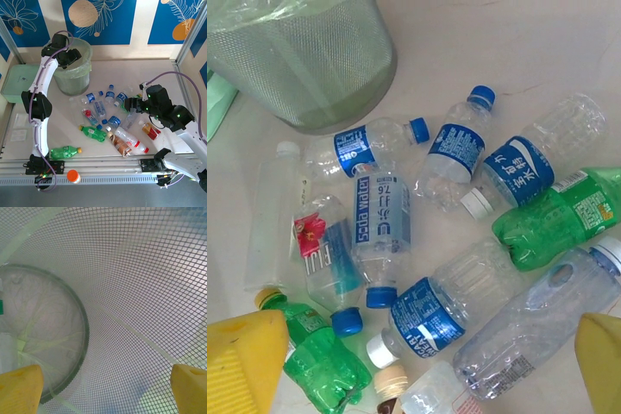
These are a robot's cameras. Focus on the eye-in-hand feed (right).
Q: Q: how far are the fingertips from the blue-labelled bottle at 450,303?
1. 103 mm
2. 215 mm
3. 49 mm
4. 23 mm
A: 2
